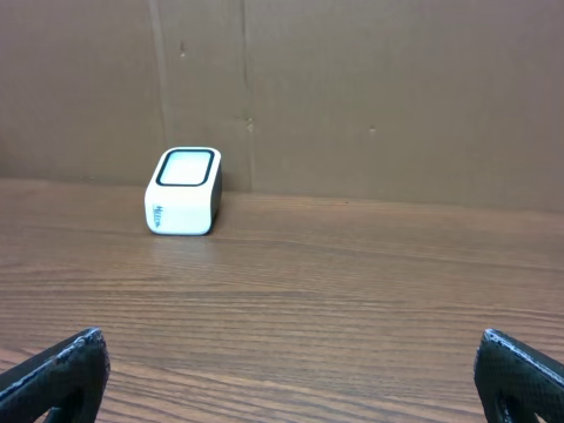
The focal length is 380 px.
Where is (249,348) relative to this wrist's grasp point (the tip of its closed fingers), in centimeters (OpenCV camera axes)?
(-3.0, 8.6, 24.2)

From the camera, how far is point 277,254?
475mm

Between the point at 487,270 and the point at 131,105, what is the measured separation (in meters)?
0.579

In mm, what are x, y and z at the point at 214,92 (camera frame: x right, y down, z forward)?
(-105, -186, 595)

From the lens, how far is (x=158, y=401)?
29.0 cm

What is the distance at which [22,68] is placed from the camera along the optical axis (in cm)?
64.5

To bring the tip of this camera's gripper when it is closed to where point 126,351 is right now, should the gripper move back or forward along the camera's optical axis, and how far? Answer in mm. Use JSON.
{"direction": "forward", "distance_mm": 240}

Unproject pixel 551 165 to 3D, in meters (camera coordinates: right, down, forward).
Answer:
(0.394, -0.068, 0.544)

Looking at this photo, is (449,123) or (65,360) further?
(449,123)

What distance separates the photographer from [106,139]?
2.187 feet

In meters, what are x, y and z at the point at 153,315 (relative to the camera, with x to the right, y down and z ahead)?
(-0.126, 0.102, 0.377)

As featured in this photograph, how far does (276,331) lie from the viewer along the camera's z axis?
1.161ft

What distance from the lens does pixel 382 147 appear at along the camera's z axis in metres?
0.581

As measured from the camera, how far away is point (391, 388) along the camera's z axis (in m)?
0.296

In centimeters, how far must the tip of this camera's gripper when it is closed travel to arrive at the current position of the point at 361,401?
22.8

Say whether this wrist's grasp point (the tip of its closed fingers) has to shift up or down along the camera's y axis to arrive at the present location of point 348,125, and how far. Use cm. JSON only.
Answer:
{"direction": "up", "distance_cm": 16.6}

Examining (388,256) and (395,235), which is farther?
(395,235)

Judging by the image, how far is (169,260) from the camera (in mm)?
467

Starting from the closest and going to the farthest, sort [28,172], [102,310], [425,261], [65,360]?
[65,360], [102,310], [425,261], [28,172]

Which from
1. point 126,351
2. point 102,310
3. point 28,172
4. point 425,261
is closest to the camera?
point 126,351

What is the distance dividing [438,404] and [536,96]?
44.7cm

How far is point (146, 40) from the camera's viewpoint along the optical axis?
0.583 metres

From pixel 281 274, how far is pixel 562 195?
45.0cm

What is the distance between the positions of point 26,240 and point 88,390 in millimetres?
522

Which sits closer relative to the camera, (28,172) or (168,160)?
(168,160)

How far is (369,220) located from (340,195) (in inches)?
3.43

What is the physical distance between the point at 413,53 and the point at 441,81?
5.6cm
